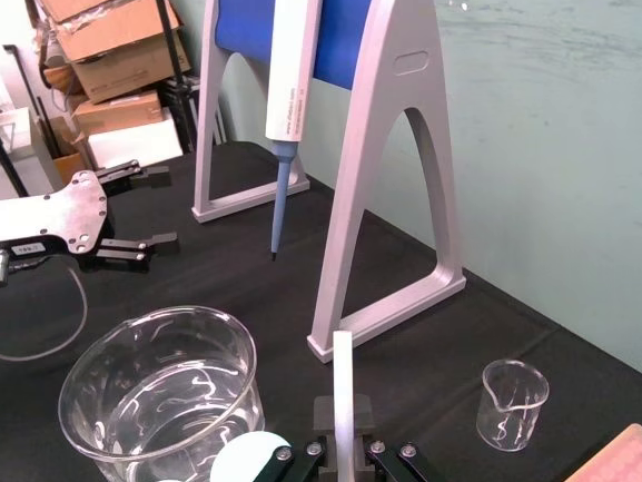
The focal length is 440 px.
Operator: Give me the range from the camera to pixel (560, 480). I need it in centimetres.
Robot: 27.2 cm.
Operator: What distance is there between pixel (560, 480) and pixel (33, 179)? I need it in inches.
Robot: 49.3 in.
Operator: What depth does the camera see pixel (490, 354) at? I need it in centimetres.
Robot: 35.8 cm.
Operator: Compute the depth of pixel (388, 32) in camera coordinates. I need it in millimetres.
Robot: 257 mm.
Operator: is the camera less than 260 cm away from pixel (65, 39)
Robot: Yes.
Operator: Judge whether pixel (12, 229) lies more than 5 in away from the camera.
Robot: Yes.
